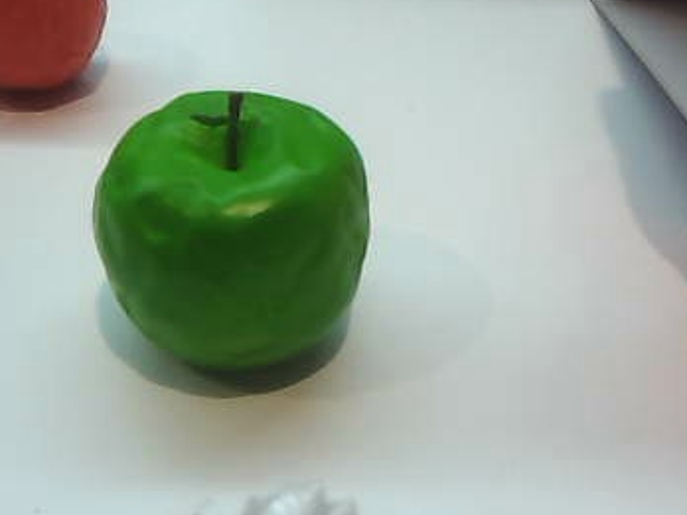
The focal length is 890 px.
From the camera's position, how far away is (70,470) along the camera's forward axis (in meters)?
0.243

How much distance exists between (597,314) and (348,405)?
94 millimetres

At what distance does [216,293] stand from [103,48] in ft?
0.781

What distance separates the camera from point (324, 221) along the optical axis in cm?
23.9

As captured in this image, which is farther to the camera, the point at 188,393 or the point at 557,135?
the point at 557,135

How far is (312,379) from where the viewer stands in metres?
0.272

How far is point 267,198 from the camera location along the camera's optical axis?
0.755 ft

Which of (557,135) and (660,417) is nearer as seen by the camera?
(660,417)

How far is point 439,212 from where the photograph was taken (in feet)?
1.120

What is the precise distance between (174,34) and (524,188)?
7.75 inches

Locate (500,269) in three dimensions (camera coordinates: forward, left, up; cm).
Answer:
(31.7, -5.5, -0.4)

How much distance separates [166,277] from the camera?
232 mm

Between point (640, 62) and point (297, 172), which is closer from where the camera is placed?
point (297, 172)

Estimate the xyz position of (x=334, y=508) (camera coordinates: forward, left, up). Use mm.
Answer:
(239, 2, -66)

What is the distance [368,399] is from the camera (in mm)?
268

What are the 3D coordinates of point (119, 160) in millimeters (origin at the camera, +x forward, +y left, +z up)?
(242, 61, 26)

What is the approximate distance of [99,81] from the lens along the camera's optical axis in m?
0.403

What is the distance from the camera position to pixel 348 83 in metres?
0.414

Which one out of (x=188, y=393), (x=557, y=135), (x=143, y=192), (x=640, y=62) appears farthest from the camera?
(x=640, y=62)

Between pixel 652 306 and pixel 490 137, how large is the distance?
11.2 centimetres

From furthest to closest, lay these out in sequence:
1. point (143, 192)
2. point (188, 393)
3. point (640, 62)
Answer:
point (640, 62) → point (188, 393) → point (143, 192)

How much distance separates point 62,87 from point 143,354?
6.82 inches

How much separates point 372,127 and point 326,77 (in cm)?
4.7
